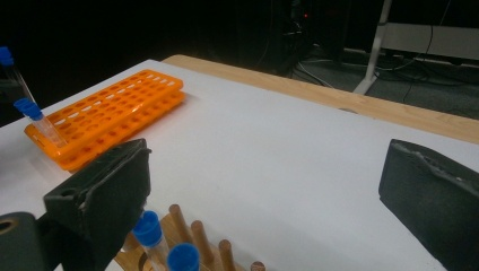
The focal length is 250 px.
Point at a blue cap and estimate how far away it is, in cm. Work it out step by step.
Position in the image: (183, 256)
Endpoints: (167, 256), (199, 256)
Span in the image = 199 − 167 = 32 px
Real span ≈ 1.7 cm
Distance = focal length × real span / span in the image = 250 × 1.7 / 32 = 13.3 cm
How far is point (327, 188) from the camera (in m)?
0.302
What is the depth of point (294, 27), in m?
1.853
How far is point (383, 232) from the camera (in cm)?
25.2
